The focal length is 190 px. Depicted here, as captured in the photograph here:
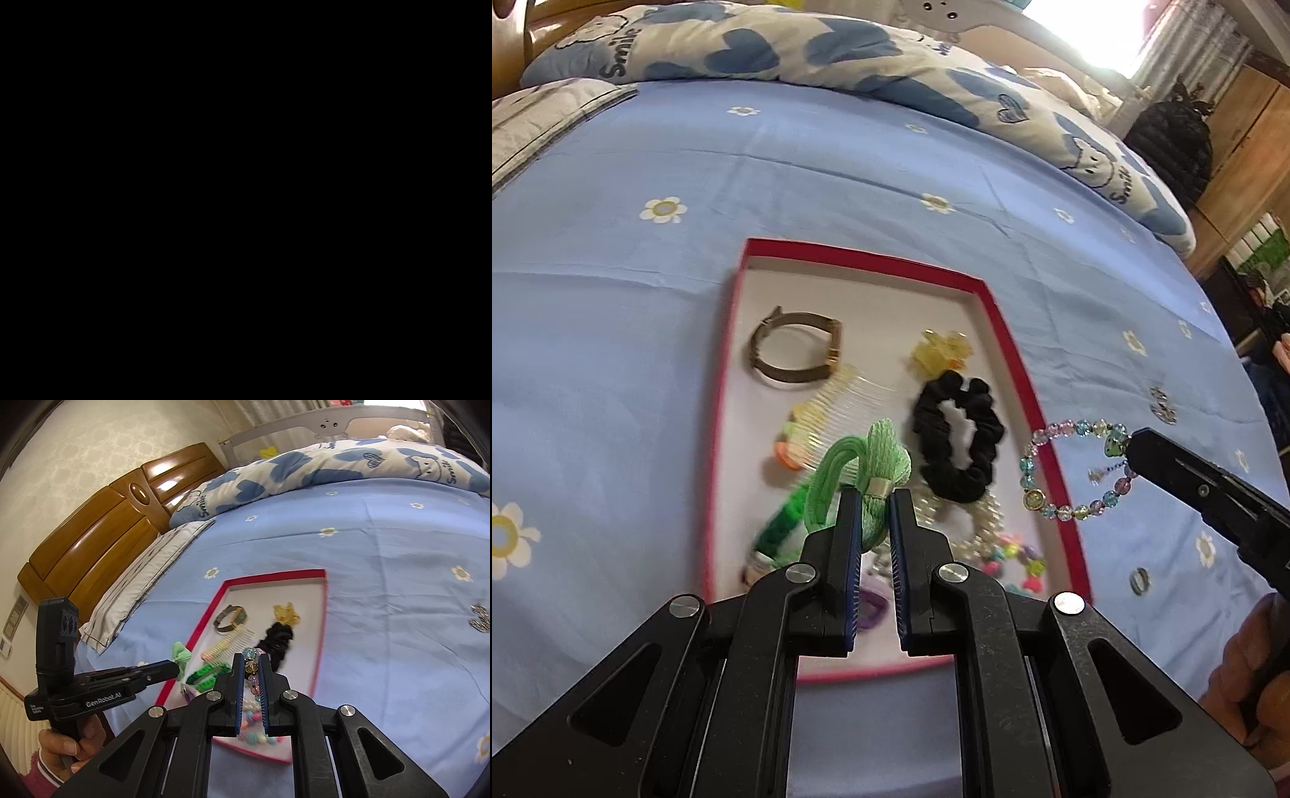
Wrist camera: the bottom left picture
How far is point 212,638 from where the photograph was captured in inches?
12.96

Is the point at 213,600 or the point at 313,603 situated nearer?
the point at 313,603

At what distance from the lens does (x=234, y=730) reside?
0.061m

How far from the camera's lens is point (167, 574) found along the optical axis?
2.127 feet

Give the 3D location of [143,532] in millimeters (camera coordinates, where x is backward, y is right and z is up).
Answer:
(-931, -628, 463)

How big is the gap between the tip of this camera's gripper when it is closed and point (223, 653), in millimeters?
173

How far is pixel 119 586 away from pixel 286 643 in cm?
75.9

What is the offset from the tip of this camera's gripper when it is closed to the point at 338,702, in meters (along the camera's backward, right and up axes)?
(-0.046, 0.098, -0.066)

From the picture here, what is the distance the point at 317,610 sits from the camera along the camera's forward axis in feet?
0.901

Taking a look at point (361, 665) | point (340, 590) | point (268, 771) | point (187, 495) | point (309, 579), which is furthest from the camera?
point (187, 495)

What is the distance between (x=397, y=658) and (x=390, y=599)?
9.9 centimetres

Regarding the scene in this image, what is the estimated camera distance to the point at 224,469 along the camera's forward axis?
1.389 m

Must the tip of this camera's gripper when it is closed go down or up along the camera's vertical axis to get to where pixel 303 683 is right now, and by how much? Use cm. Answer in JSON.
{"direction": "down", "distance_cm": 5.1}

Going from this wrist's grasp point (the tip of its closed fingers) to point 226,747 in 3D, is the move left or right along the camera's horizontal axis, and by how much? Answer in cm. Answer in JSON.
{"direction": "left", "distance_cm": 2.8}

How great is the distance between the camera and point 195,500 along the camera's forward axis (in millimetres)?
881

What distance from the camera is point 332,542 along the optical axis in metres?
0.367

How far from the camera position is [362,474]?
1.641 ft

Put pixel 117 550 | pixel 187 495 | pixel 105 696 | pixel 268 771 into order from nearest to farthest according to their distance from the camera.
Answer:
pixel 105 696 < pixel 268 771 < pixel 117 550 < pixel 187 495

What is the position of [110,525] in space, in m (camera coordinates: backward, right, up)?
(-0.763, -0.770, 0.474)

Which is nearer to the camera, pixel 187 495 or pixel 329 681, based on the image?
pixel 329 681

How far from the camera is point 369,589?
0.256m

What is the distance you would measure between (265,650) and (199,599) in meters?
0.253

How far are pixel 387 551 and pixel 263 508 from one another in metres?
0.545

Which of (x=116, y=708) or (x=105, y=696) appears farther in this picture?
(x=116, y=708)

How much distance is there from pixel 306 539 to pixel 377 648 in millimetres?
312

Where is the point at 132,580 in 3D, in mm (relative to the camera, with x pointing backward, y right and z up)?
(-609, -441, 110)

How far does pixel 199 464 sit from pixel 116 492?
2.525ft
